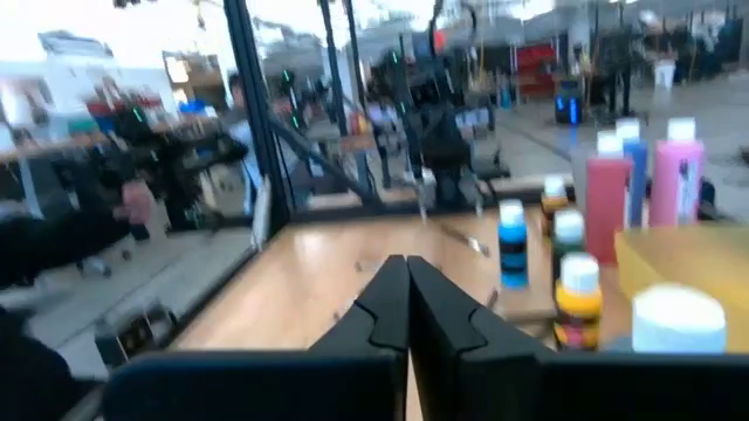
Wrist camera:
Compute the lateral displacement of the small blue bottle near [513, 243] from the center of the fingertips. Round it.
0.16m right
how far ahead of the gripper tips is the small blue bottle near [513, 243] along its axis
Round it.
0.31m
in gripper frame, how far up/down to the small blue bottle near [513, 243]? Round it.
0.14m down
